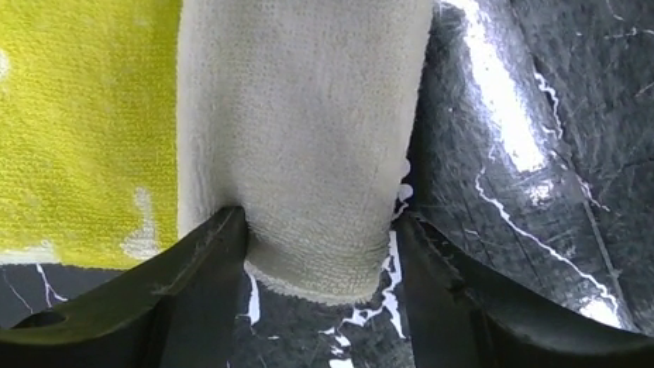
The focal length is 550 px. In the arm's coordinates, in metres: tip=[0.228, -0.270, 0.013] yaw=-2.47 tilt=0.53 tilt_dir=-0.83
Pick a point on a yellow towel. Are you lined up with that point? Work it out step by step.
Yellow towel: pixel (28, 95)
Going straight down, the gripper lands at: (319, 228)
Offset right in the picture ≈ -0.073 m
Offset up in the picture ≈ 0.037 m
Picture right, in the arm's axes = (cos(yaw), sin(yaw)) = (cos(-2.47), sin(-2.47)) = (-0.783, -0.622)
Picture up, in the arm's axes = (-sin(yaw), cos(yaw)) = (0.622, -0.783)
Move = offset right × picture right + offset up × picture up = -0.073 × (-0.783, -0.622) + 0.037 × (0.622, -0.783) = (0.080, 0.016) m
Goal = tip + move = (0.228, -0.270) + (0.080, 0.016) = (0.308, -0.254) m
Distance to move = √(0.080² + 0.016²) = 0.082 m
Lined up (within 0.02 m)? 0.082 ≥ 0.02, so no
